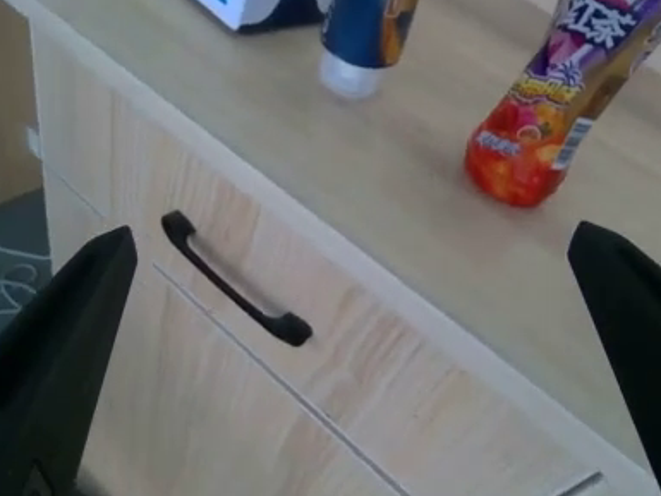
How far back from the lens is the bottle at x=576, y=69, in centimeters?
30.6 cm
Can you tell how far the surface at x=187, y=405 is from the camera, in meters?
0.569 m
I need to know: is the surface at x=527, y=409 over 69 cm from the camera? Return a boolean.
False
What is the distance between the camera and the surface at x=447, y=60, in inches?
19.4 in
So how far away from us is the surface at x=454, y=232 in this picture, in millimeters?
343 mm
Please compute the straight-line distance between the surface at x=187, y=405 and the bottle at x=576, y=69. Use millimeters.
462 mm
